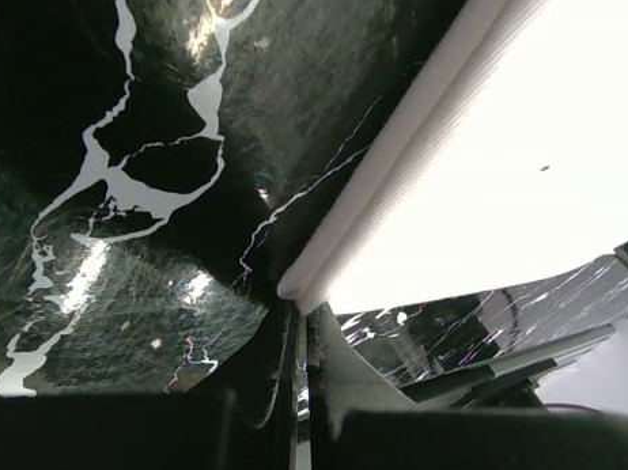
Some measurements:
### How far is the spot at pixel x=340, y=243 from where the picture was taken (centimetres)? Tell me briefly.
Around 12.2 centimeters.

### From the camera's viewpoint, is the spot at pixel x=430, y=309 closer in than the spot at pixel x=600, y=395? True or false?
True

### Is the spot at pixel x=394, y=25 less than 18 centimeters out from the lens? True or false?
True

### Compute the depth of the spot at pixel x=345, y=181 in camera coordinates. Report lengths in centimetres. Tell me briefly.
11.8 centimeters or so.

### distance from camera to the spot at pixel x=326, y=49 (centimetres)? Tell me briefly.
Estimated at 8.6 centimeters.

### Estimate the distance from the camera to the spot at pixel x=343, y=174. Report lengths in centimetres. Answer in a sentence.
The spot at pixel x=343, y=174 sits about 11.6 centimeters away.

